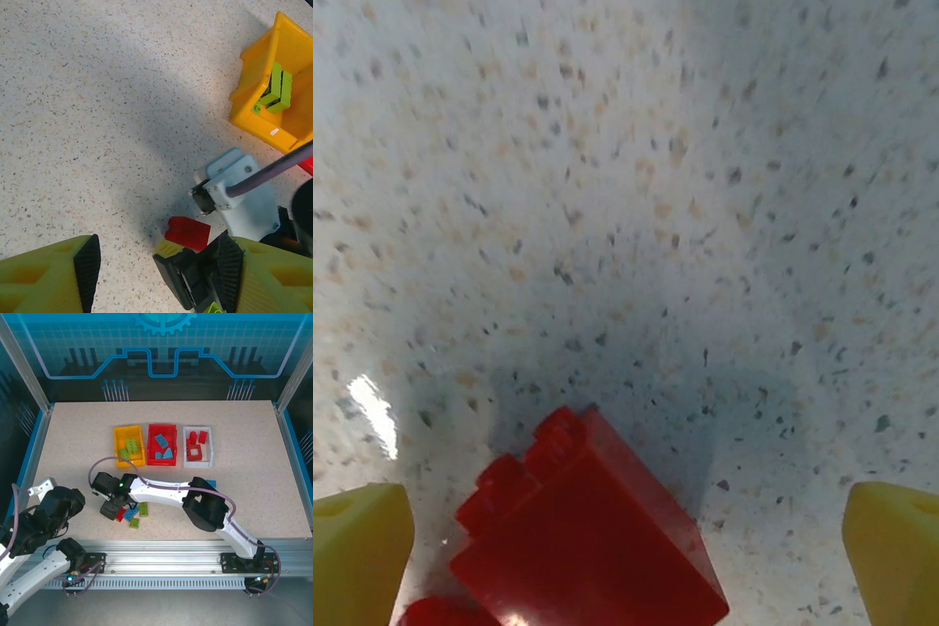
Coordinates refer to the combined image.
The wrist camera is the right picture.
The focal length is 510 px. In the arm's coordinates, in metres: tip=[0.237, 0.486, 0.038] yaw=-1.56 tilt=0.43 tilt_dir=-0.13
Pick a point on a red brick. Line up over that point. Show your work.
Red brick: pixel (584, 535)
Spot straight below the gripper: (626, 507)
Error right in the image ~ -0.007 m
Error up in the image ~ -0.002 m
Image right, in the arm's axes = (cos(yaw), sin(yaw)) = (cos(-1.56), sin(-1.56)) = (0.011, -1.000)
Image up, in the arm's axes = (-sin(yaw), cos(yaw)) = (1.000, 0.011)
Move = error right * image right + error up * image up = -0.007 * (0.011, -1.000) + (-0.002) * (1.000, 0.011) = (-0.002, 0.007) m
Goal = tip + move = (0.237, 0.486) + (-0.002, 0.007) = (0.235, 0.493) m
Length of the move = sqrt((-0.002)**2 + 0.007**2) = 0.007 m
Lined up to begin with (within 0.02 m)? 0.007 < 0.02, so yes
